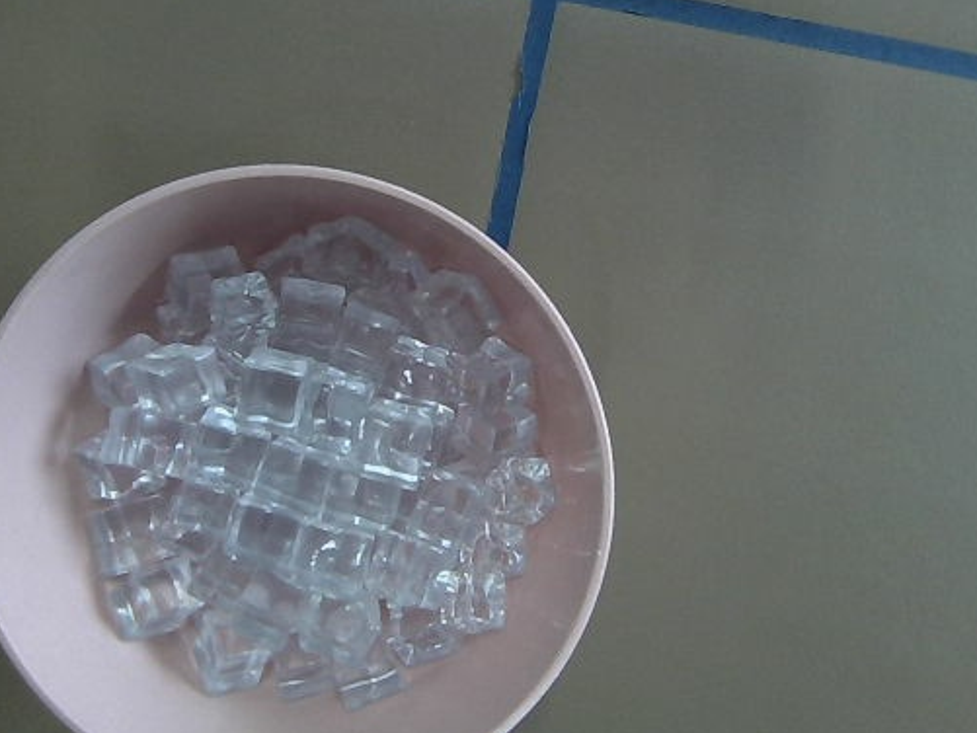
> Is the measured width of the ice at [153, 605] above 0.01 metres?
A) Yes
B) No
A
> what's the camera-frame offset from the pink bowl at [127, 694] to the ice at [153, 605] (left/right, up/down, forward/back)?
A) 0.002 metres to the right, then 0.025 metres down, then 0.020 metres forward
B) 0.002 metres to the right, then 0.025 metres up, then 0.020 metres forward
B
